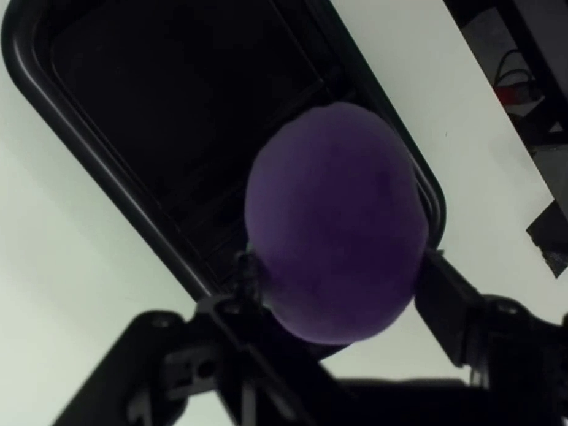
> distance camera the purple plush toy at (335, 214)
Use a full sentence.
Along the camera's viewing axis, the purple plush toy at (335, 214) is 15.0 centimeters out.
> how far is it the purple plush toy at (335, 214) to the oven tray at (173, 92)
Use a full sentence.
The 3D distance between the purple plush toy at (335, 214) and the oven tray at (173, 92) comes to 13.4 centimeters.
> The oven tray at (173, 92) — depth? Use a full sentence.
Relative to the camera, the oven tray at (173, 92) sits at a depth of 24.2 centimeters.
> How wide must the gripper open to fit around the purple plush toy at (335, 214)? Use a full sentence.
The estimated width of the purple plush toy at (335, 214) is 6.6 centimeters.
